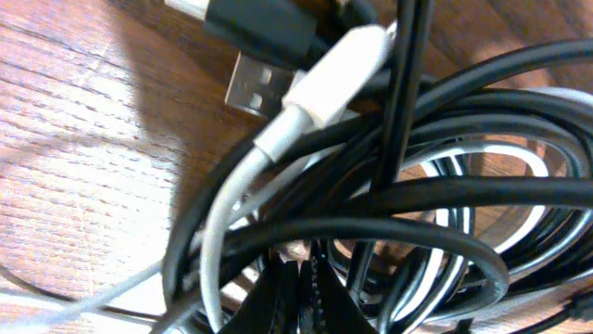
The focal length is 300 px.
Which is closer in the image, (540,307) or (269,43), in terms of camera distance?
(269,43)

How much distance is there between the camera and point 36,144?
6.8 centimetres

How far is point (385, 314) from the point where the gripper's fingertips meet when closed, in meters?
0.040

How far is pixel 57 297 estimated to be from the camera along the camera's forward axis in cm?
9.7

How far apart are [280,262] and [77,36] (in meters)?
0.073

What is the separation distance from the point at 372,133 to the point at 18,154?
82 mm

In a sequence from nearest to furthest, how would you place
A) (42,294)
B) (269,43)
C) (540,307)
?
1. (269,43)
2. (42,294)
3. (540,307)

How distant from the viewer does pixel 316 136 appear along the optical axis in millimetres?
68

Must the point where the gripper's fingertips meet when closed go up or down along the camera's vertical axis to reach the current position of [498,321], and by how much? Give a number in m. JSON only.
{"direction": "down", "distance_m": 0.049}

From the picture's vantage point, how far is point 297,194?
0.239 feet

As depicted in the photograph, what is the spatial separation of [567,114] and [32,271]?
5.90 inches

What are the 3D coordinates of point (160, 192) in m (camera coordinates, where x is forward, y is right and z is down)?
(0.082, -0.038, 0.007)

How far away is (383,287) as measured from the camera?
11.0cm

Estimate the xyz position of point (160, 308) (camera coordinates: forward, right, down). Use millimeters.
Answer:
(109, -51, 51)

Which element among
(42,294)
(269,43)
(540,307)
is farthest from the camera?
(540,307)

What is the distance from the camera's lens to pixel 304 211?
7.4 centimetres

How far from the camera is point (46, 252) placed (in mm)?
86

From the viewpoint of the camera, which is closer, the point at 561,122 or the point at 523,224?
the point at 561,122

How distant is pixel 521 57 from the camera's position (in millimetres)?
64

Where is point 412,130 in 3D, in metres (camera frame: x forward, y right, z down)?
(0.069, 0.026, -0.009)

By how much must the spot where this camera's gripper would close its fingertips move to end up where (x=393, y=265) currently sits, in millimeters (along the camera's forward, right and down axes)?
(16, 36, 3)

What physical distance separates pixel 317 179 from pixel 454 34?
0.047m

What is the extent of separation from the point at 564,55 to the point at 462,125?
0.027 metres

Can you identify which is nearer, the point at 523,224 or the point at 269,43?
the point at 269,43

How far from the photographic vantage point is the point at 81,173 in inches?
2.93

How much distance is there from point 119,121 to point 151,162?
13 mm

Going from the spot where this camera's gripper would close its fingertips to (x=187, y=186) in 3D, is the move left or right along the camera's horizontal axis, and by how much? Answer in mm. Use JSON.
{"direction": "left", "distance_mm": 29}
